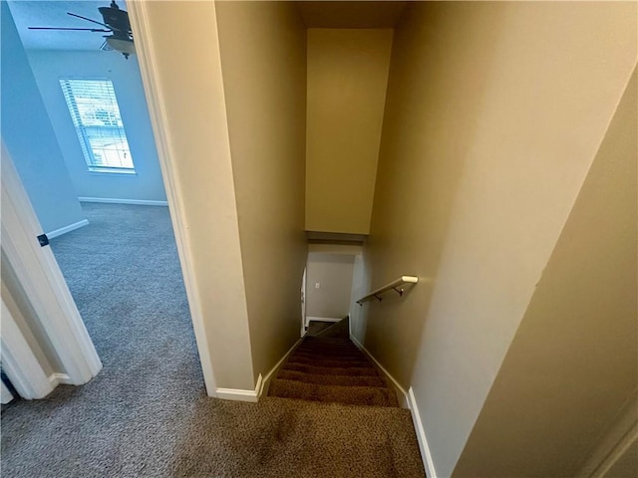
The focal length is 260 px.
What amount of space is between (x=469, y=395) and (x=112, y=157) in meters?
6.22

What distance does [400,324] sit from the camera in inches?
68.9

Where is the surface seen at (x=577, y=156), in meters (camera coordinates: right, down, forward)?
(0.51, -0.16, 0.51)

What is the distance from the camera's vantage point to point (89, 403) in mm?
1403

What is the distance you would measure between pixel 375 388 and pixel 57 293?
189 cm

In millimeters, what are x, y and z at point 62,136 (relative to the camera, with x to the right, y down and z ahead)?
(-4589, -1827, 4617)

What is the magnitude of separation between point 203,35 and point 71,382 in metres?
1.95

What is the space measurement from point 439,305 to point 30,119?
4.68 meters

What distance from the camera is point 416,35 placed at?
1.66m

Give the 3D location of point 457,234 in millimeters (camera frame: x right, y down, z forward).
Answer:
(533, -17, 996)

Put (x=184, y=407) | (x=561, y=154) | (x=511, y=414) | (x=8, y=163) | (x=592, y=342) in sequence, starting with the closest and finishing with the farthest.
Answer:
(x=561, y=154) < (x=592, y=342) < (x=511, y=414) < (x=8, y=163) < (x=184, y=407)

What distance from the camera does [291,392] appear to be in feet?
5.43

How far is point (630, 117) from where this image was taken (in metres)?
0.44

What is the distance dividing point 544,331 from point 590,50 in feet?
1.99

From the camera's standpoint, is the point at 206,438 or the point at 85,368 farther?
the point at 85,368

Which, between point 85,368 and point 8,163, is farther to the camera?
point 85,368

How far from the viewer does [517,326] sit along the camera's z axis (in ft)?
2.11

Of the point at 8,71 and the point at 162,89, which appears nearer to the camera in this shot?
the point at 162,89

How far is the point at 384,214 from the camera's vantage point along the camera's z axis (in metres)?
2.42

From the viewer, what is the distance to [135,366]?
1.64 meters

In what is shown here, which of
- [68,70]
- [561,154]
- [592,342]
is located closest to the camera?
[561,154]

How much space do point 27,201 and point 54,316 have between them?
0.59 m

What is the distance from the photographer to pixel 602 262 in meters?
0.56
